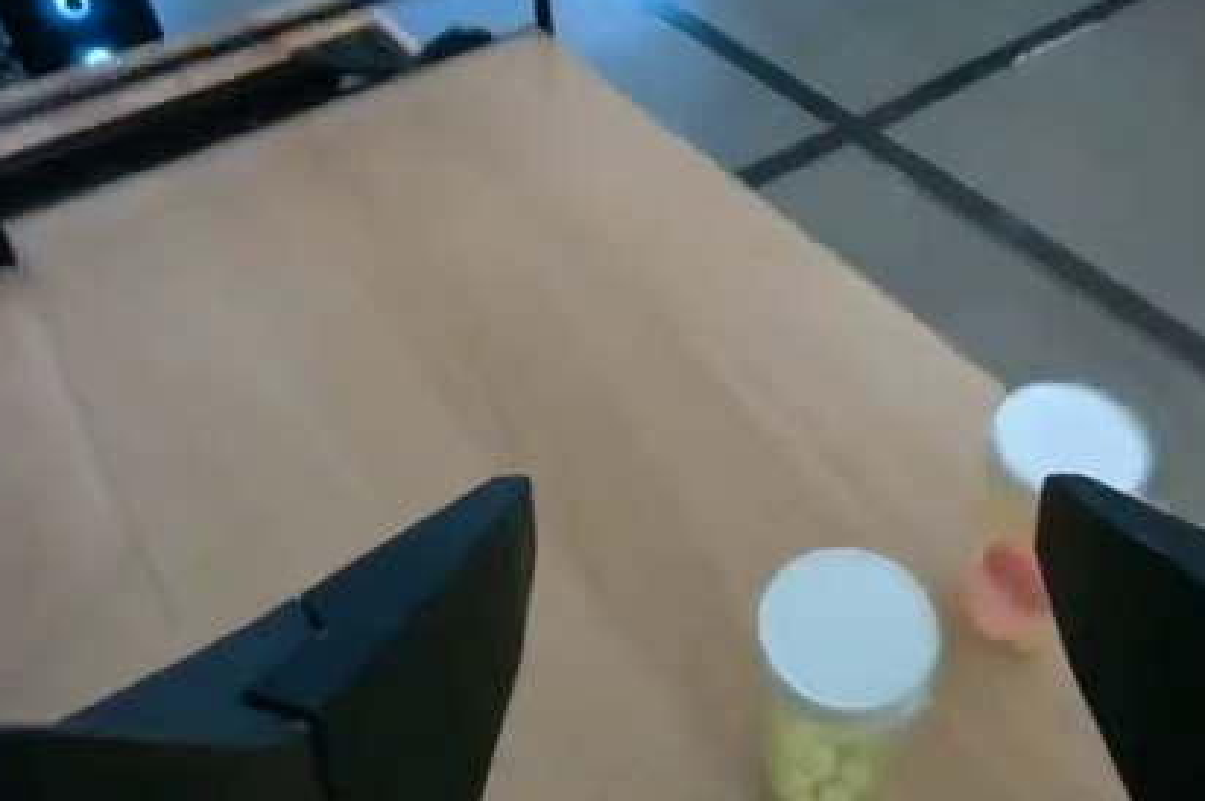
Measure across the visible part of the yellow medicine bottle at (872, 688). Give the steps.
True size ≈ 2.2 cm
Edges: (773, 688), (928, 688)
Size in pixels = 928 − 773 = 155 px
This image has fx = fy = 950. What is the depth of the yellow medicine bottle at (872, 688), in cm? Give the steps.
Depth = focal length × true size / size in pixels = 950 × 2.2 / 155 = 13.5 cm
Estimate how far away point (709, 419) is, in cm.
24.2
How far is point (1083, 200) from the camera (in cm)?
181.9
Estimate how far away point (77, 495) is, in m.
0.402
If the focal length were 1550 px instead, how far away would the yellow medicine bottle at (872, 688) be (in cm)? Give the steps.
Depth = focal length × true size / size in pixels = 1550 × 2.2 / 155 = 22.0 cm
